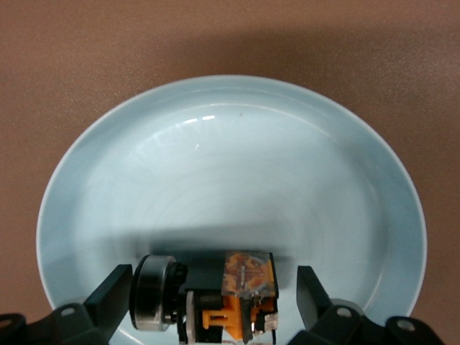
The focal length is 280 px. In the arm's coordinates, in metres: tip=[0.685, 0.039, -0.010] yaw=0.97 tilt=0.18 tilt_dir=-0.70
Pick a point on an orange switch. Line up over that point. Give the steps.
Orange switch: at (241, 295)
Where the gripper would land: (214, 280)
Gap right in the picture ~ 0.014 m
Gap up in the picture ~ 0.023 m, after correcting for the viewing angle (in raw pixels, the point is below the landing spot)
Picture right, in the arm's axes = (cos(yaw), sin(yaw)) = (cos(0.97), sin(0.97)) = (0.565, 0.825)
Picture up, in the arm's axes = (-sin(yaw), cos(yaw)) = (-0.825, 0.565)
Move = gap right * picture right + gap up * picture up = 0.014 * (0.565, 0.825) + 0.023 * (-0.825, 0.565) = (-0.011, 0.025) m
New position = tip + move = (0.685, 0.039) + (-0.011, 0.025) = (0.674, 0.064) m
Distance to move = sqrt((-0.011)**2 + 0.025**2) = 0.027 m
Lined up before the move (within 0.02 m)? 0.027 >= 0.02, so no
